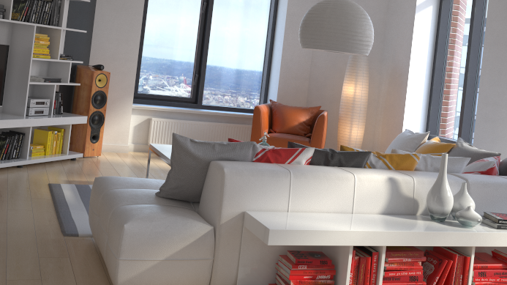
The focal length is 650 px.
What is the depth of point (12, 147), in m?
6.471
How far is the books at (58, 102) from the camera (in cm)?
716.6
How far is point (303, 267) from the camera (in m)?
3.508
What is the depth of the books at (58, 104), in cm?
713.5
